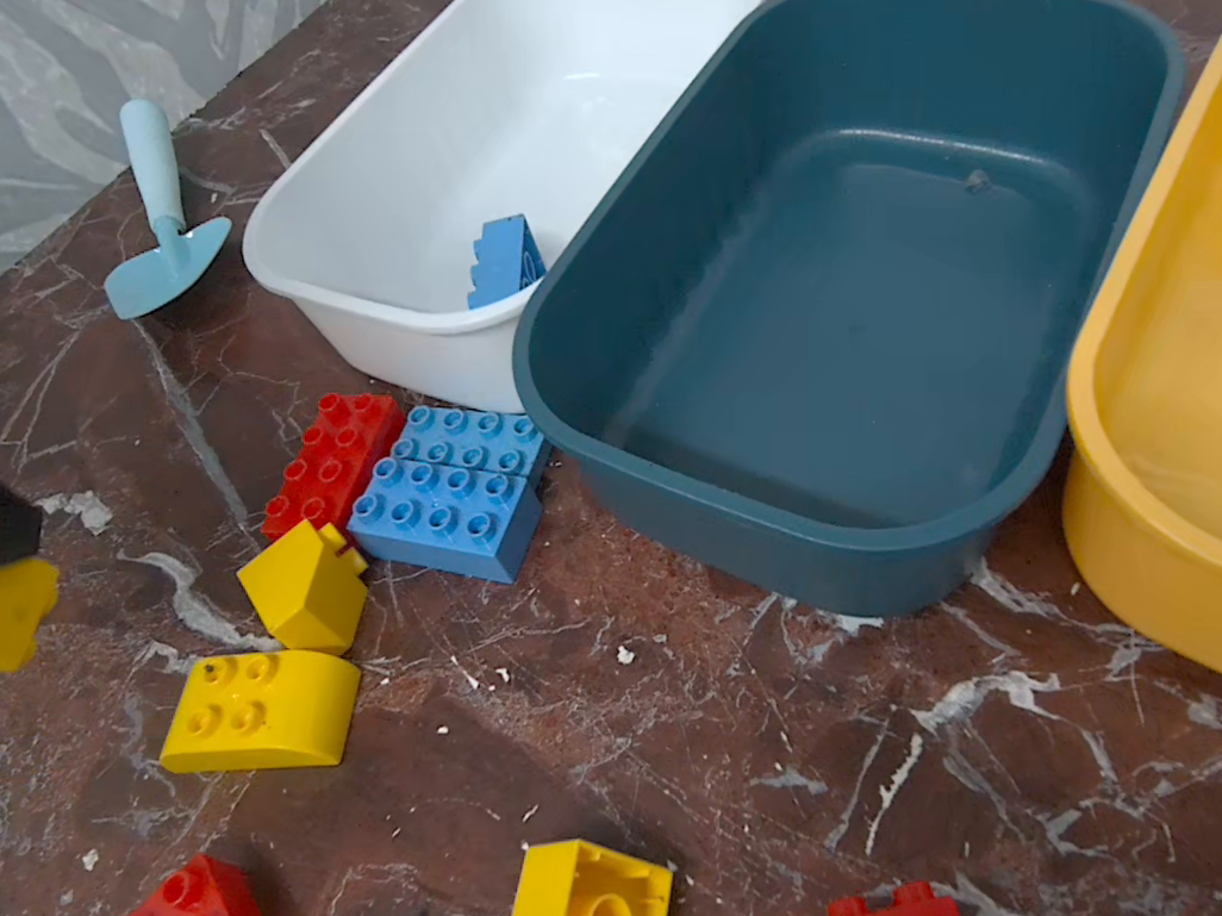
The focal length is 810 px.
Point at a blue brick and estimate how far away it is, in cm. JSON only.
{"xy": [454, 519], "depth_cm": 28.7}
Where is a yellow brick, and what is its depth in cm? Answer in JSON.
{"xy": [590, 897], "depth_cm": 20.9}
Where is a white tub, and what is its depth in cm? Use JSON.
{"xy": [510, 113], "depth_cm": 44.3}
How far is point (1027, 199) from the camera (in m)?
0.335
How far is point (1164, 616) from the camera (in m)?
0.211
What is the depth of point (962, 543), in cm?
20.2
